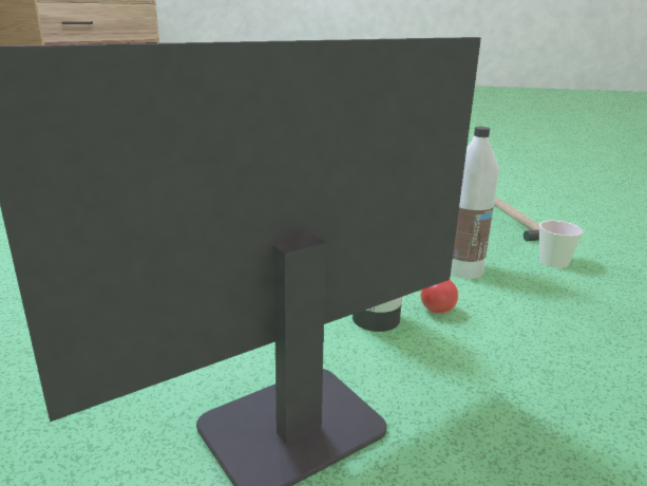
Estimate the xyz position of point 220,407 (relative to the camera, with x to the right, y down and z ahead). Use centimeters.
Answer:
(-14.4, 22.9, 76.6)

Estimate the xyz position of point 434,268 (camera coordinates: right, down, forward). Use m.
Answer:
(0.161, 0.038, 0.798)

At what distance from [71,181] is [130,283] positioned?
115 mm

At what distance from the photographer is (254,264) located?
0.611 m

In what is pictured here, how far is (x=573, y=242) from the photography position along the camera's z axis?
118.5cm

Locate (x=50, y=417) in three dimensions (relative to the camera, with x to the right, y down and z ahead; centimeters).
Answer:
(-26.5, 17.0, 53.4)

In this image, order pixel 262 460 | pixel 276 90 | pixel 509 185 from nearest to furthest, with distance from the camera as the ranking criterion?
pixel 276 90 < pixel 262 460 < pixel 509 185

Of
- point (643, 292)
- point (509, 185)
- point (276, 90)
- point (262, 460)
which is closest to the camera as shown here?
point (276, 90)

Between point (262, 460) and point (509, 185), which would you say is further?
point (509, 185)

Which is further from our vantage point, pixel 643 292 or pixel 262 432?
pixel 643 292

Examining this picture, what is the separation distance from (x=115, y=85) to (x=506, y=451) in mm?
630

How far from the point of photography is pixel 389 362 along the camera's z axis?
88.5 cm

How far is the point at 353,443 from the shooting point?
70.9 cm

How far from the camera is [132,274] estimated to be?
0.531 m

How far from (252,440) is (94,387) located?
23.8 centimetres

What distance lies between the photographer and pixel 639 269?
4.001 ft

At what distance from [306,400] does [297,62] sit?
40.9cm

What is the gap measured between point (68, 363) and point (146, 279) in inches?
4.20

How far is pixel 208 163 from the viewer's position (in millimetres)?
537

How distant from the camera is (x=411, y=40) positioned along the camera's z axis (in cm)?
62.8

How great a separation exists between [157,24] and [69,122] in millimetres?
2397

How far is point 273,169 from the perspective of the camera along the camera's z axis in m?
0.582
